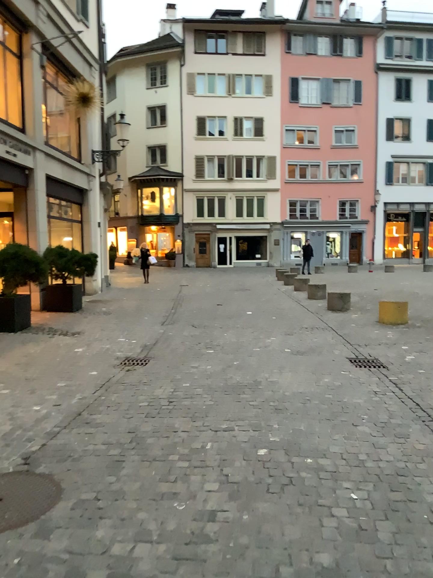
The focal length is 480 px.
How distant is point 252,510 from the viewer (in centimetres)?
256

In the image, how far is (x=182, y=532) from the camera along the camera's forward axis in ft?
7.77

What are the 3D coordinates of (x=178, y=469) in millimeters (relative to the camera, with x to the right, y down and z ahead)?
(-240, 1196, 3086)

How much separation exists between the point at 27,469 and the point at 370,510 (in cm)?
217

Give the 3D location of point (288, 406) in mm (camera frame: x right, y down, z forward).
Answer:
(656, 1110, 4324)

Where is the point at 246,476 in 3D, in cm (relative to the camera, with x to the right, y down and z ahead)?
(19, 119, 296)

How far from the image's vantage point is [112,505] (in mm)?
2664

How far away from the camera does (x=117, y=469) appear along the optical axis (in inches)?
123

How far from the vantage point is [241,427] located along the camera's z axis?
3832 mm

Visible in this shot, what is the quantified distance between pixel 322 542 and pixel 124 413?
2377 millimetres

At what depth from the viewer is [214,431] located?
3.75m

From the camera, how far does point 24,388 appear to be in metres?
4.97

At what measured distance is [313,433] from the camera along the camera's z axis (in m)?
3.67

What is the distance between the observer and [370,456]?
326 cm
